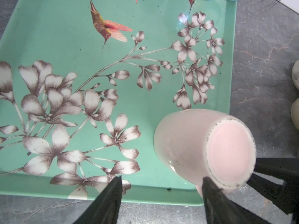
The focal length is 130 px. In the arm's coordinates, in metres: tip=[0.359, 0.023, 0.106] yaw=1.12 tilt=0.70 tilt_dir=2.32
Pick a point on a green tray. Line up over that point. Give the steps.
Green tray: at (58, 25)
Where the gripper would land: (140, 158)
Error right in the picture ≈ -0.113 m
Error up in the picture ≈ 0.164 m
Picture right, in the arm's axes = (cos(yaw), sin(yaw)) = (cos(1.12), sin(1.12)) = (0.436, 0.900)
Picture up, in the arm's axes = (-sin(yaw), cos(yaw)) = (-0.900, 0.436)
Move = error right × picture right + error up × picture up = -0.113 × (0.436, 0.900) + 0.164 × (-0.900, 0.436) = (-0.197, -0.030) m
New position = tip + move = (0.359, 0.023) + (-0.197, -0.030) = (0.162, -0.007) m
Length of the move = √((-0.197)² + (-0.030)²) = 0.199 m
Lined up before moving (within 0.02 m)? 0.199 ≥ 0.02, so no
